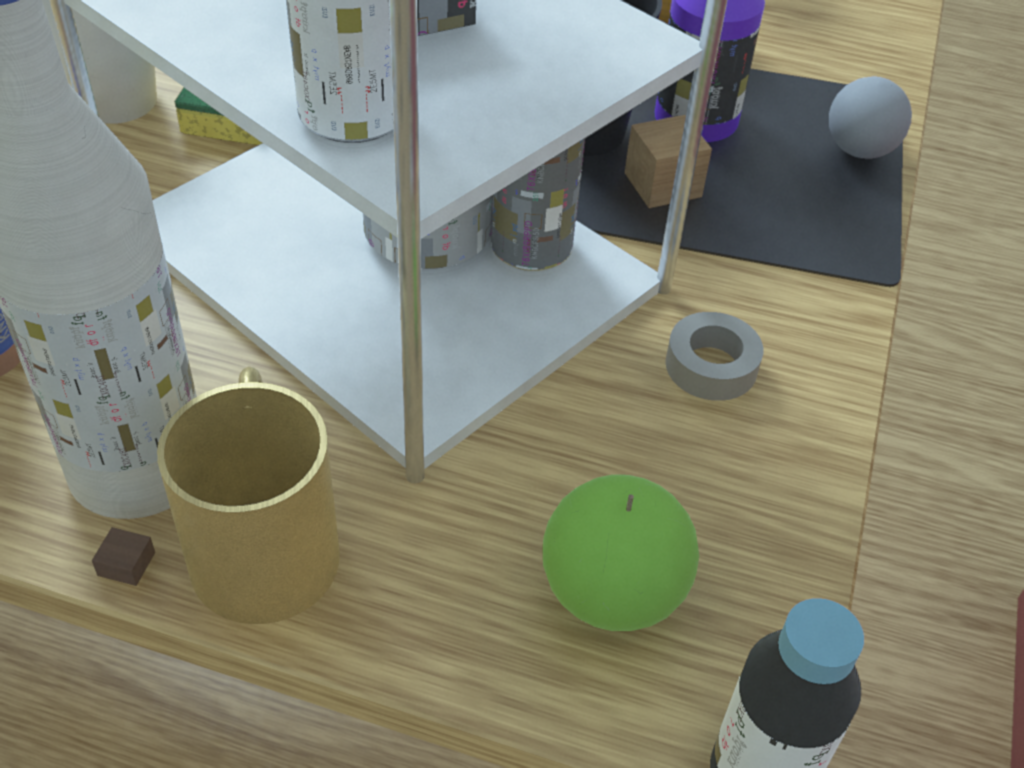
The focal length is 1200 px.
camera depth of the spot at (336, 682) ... 572 mm
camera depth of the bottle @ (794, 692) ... 466 mm
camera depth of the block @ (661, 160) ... 790 mm
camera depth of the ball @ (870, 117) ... 825 mm
